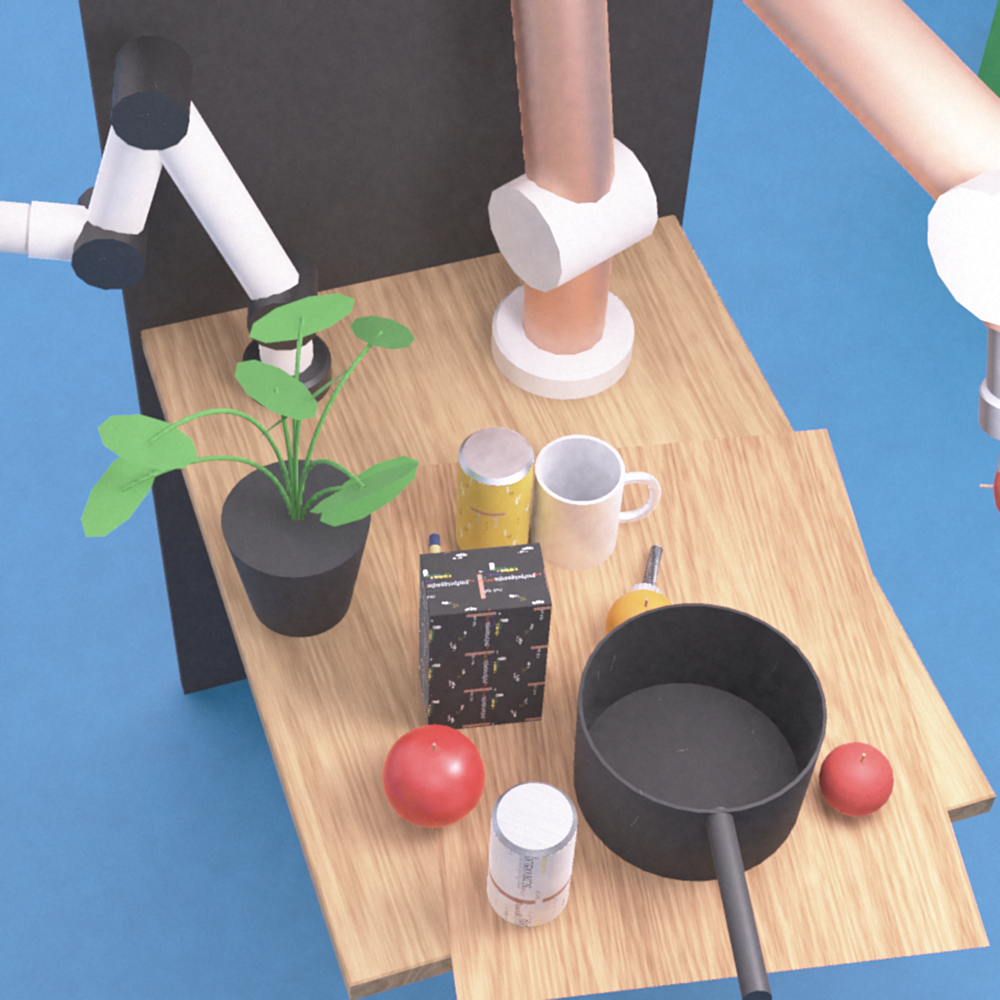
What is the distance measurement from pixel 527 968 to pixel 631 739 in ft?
0.755

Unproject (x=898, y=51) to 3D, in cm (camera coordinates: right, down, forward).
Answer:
(28.1, -31.6, 149.9)

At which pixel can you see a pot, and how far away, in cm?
(699,746), 180.9 cm

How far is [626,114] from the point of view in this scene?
2085 millimetres

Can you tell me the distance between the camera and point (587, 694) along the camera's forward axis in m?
1.757

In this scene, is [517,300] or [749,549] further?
[517,300]

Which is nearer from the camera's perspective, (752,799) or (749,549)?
(752,799)

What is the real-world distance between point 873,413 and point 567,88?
1215 millimetres

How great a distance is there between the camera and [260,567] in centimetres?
177.4

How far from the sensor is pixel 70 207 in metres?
1.879

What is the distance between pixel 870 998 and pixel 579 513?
823 mm

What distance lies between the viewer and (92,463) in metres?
2.815

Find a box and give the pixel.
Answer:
(483, 635)

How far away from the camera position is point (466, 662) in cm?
173.8

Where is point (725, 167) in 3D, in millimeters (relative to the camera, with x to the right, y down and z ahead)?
(341, -503, 3216)

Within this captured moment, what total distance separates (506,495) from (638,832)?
0.326 metres

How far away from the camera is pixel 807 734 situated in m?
1.761

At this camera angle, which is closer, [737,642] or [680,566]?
[737,642]

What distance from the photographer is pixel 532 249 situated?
6.320ft
